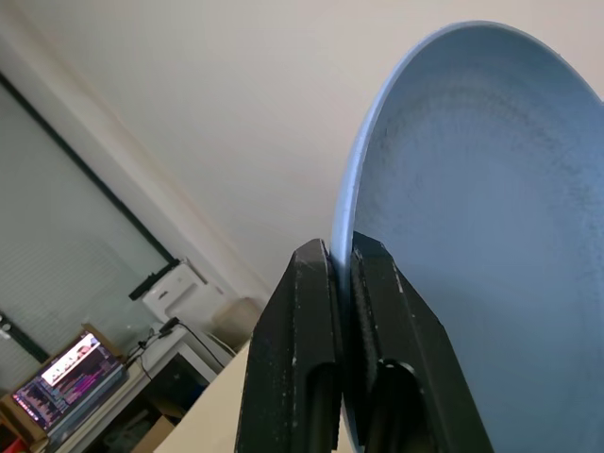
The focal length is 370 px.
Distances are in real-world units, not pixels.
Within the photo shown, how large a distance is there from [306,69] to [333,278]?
778 millimetres

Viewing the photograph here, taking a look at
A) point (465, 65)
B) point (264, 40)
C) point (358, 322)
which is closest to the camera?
point (358, 322)

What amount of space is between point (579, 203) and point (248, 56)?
0.780 metres

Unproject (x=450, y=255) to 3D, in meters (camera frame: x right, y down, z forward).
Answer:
(0.057, 0.011, 0.139)

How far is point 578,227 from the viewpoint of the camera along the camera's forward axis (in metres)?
0.181

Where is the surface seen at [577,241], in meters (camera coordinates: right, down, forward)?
(0.136, 0.007, 0.180)

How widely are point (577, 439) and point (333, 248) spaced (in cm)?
13.7

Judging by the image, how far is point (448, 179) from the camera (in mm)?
144

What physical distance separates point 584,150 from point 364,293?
171 mm

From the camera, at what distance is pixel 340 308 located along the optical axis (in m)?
0.076

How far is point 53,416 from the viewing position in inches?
54.48

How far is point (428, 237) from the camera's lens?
13.3 cm

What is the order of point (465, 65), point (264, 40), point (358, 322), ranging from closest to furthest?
1. point (358, 322)
2. point (465, 65)
3. point (264, 40)

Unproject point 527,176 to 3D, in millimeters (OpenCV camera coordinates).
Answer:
(106, -23, 171)

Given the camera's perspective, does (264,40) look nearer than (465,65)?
No

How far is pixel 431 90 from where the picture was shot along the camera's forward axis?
0.134 meters

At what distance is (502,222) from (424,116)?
0.062 meters

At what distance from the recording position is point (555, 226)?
177 mm

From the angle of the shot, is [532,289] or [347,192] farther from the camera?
[532,289]

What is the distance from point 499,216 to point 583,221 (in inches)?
2.32

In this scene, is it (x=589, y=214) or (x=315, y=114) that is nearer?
(x=589, y=214)

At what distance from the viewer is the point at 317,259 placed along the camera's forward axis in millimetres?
78

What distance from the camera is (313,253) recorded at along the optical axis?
0.262ft
